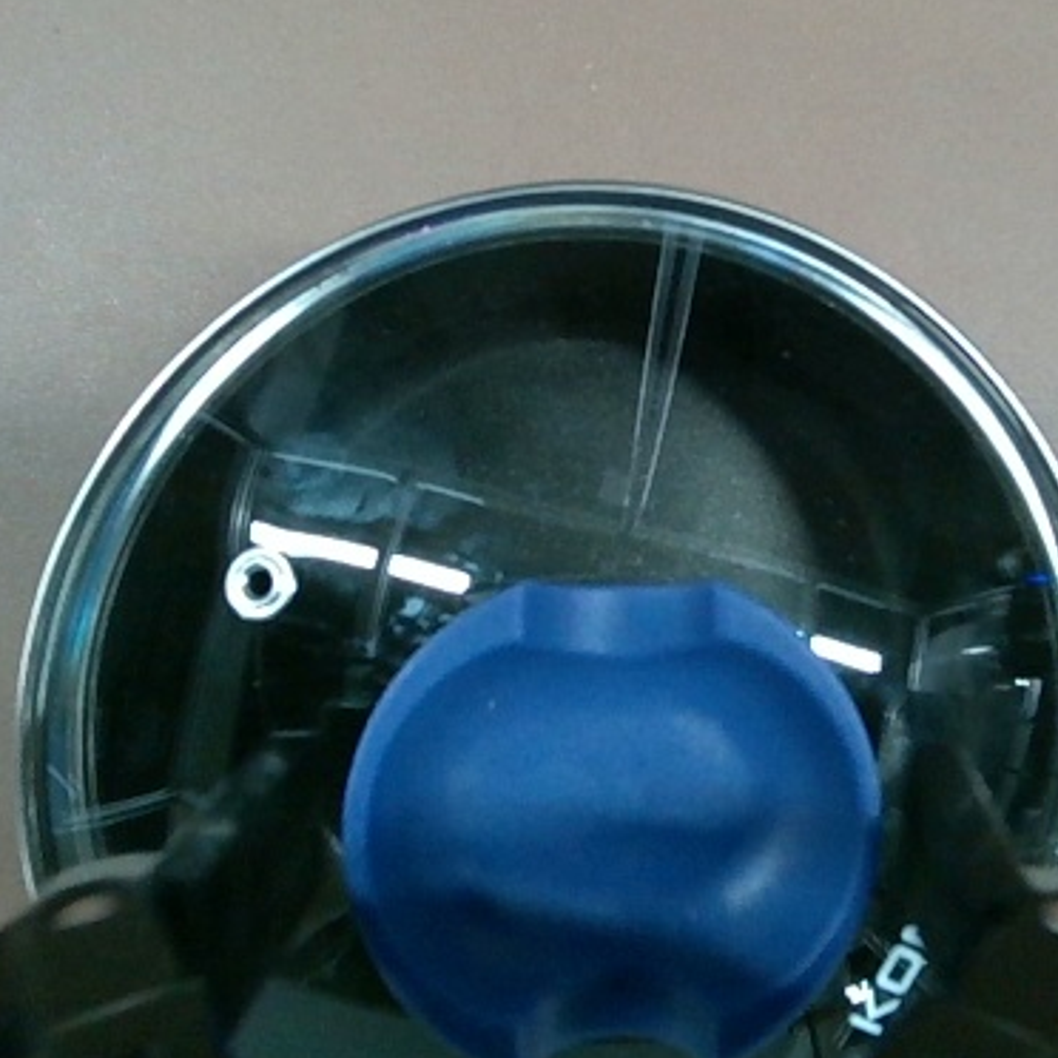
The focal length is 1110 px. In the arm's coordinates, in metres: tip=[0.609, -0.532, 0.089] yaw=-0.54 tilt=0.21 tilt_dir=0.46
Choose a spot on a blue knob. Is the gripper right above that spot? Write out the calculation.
Blue knob: at (610, 817)
Going straight down, the gripper lands at: (613, 815)
Gap right in the image ≈ -0.002 m
Gap up in the image ≈ 0.011 m
Image right, in the arm's axes = (cos(yaw), sin(yaw)) = (cos(-0.54), sin(-0.54)) = (0.858, -0.514)
Image up, in the arm's axes = (-sin(yaw), cos(yaw)) = (0.514, 0.858)
Move = gap right × image right + gap up × image up = -0.002 × (0.858, -0.514) + 0.011 × (0.514, 0.858) = (0.004, 0.010) m
New position = tip + move = (0.609, -0.532) + (0.004, 0.010) = (0.613, -0.522) m
Distance to move = √(0.004² + 0.010²) = 0.011 m
Lined up (within 0.02 m)? 0.011 < 0.02, so yes
